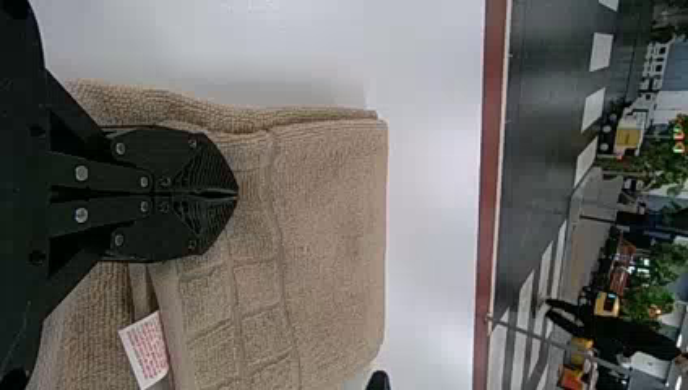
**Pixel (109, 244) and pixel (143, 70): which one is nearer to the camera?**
Pixel (109, 244)

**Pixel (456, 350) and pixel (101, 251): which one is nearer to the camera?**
Pixel (101, 251)

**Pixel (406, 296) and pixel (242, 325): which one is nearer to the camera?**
Pixel (242, 325)

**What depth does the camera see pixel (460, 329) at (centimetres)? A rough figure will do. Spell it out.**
Forty-seven centimetres

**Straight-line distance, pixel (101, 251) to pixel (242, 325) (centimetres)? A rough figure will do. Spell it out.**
Ten centimetres

